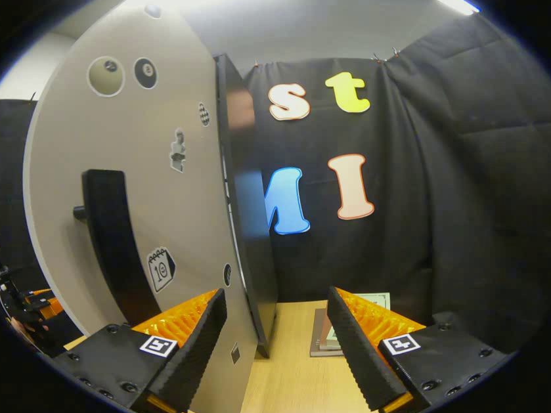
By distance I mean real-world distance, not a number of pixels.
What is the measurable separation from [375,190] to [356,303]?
0.760 meters

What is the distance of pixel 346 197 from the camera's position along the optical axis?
0.794 m

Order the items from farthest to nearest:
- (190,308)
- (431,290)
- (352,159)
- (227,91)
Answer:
(352,159) > (431,290) > (227,91) > (190,308)

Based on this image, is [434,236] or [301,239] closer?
[434,236]

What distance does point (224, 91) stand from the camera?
0.348 m

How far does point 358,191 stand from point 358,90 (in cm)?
54.4

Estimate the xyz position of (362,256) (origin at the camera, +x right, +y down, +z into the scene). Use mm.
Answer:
(354, 230, 780)

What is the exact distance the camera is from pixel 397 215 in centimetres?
73.8

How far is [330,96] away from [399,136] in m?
0.369

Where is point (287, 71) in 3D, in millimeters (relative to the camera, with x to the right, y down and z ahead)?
(62, -765, 843)

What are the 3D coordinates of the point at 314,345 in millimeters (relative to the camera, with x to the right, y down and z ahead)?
(113, 457, 474)

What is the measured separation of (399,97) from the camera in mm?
690

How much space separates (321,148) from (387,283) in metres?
0.704

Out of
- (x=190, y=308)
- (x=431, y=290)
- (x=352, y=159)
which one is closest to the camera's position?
(x=190, y=308)

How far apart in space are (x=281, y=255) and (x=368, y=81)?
100.5 centimetres

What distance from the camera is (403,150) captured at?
0.716 metres

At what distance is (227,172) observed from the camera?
1.173ft

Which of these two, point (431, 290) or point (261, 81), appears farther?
point (261, 81)

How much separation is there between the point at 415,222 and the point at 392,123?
48.7 centimetres

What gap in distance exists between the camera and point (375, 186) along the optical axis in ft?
2.531

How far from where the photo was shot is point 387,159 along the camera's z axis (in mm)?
759

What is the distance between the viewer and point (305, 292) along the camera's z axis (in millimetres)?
822

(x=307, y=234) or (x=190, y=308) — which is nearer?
(x=190, y=308)
